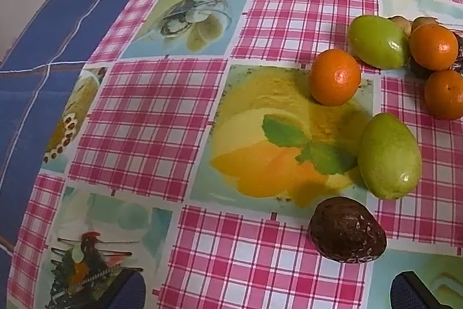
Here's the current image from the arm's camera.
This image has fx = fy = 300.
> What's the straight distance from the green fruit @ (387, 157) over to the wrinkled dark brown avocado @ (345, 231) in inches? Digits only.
1.9
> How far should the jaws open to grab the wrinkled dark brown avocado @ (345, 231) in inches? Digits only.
1.3
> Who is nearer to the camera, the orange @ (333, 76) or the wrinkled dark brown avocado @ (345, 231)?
wrinkled dark brown avocado
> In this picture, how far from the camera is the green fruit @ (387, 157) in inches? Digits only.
6.0
